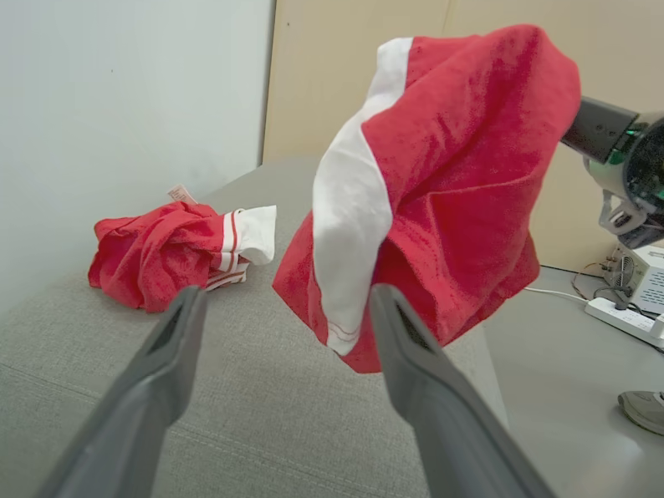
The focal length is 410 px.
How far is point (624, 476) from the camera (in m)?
0.714
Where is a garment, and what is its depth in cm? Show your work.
Position in the image: (437, 155)
Endpoints: (326, 151), (527, 231)
Size in the image = √((527 - 326)² + (231 - 151)²) = 216 px
Physical size ≈ 9.3 cm
Distance = focal length · physical size / size in the image = 410 · 9.3 / 216 = 17.7 cm
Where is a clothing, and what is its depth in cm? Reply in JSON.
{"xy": [177, 247], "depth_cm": 39.9}
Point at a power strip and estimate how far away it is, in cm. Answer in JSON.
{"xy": [627, 321], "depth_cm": 115.5}
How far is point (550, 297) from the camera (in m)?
1.320
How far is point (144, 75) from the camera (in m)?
0.872
